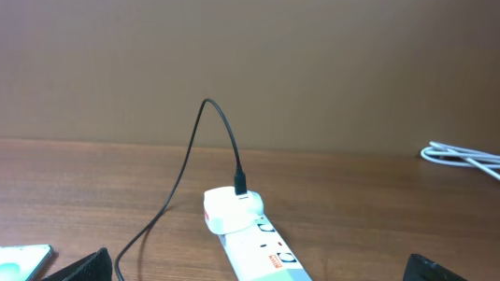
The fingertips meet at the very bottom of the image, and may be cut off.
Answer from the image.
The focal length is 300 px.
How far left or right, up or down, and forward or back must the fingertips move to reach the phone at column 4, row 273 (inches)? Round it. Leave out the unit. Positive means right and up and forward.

[-10, -7, +6]

